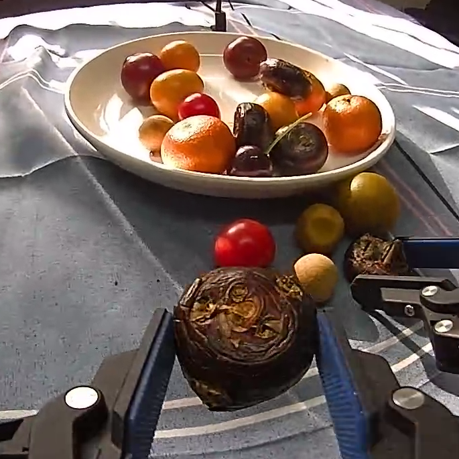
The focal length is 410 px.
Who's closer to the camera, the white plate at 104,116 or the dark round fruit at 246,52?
white plate

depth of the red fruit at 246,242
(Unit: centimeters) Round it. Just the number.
20

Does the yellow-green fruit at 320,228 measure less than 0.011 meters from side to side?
No

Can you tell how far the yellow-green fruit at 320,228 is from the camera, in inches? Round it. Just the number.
9

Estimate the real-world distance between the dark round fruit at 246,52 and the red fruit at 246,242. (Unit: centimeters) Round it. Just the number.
23

